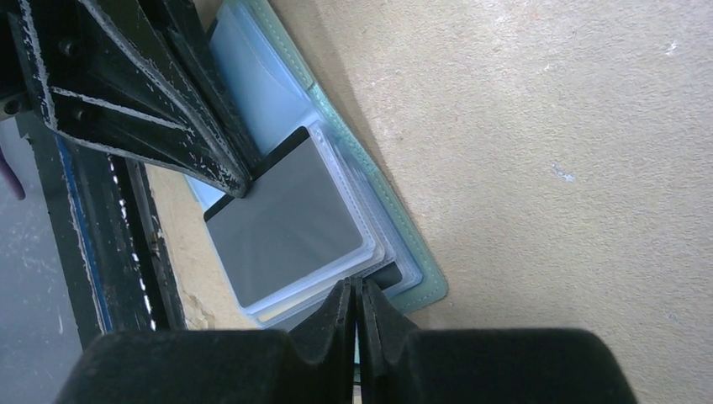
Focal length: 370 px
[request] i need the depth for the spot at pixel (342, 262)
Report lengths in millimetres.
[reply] 148
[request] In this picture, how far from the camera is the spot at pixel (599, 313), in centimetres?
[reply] 12.2
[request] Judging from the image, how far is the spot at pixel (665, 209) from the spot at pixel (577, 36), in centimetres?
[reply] 6.1
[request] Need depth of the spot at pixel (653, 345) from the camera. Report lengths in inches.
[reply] 4.6
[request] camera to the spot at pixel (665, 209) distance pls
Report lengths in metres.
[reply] 0.110
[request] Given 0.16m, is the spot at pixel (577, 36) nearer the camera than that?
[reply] yep
